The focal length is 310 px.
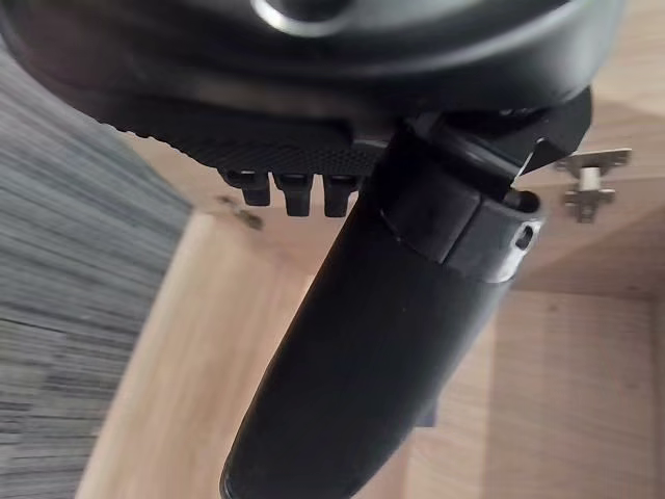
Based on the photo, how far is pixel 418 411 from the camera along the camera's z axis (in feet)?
0.198

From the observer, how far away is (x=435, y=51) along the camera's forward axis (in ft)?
0.126

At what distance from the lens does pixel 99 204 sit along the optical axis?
572 mm

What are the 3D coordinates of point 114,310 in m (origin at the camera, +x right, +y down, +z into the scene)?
(-0.440, 0.084, 0.598)

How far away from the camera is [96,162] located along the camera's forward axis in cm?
56.5

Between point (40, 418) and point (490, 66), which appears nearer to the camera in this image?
point (490, 66)

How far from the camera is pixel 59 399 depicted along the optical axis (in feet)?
1.761

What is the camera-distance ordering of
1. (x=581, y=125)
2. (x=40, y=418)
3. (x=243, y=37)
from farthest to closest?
(x=40, y=418)
(x=581, y=125)
(x=243, y=37)

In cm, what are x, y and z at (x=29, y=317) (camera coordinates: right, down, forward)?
(-51.2, 8.3, 50.2)

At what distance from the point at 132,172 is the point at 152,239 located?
0.442 ft

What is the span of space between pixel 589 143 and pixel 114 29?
0.336 metres

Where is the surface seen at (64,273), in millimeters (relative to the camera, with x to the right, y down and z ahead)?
(-483, 13, 537)

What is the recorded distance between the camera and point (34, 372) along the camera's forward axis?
1.669 feet

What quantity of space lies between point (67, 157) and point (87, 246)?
15.5cm

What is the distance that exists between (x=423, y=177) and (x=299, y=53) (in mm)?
25

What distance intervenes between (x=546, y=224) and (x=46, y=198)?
74.8cm

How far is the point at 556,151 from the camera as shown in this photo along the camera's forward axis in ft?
0.199

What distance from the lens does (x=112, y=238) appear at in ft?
1.936

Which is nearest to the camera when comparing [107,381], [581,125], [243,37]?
[243,37]

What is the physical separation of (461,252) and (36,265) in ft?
2.279

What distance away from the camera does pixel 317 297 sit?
0.195 feet

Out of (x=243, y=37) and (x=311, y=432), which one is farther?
(x=311, y=432)

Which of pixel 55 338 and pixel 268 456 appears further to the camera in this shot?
pixel 55 338
